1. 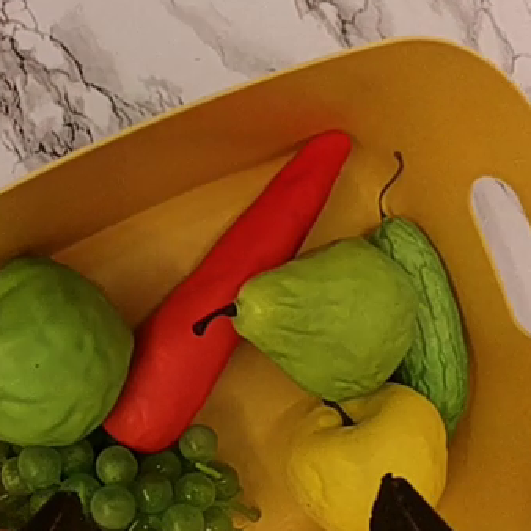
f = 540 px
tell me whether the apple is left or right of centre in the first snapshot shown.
right
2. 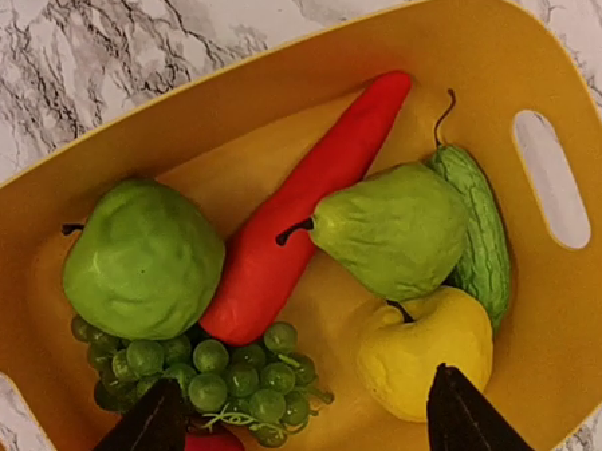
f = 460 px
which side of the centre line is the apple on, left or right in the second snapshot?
right
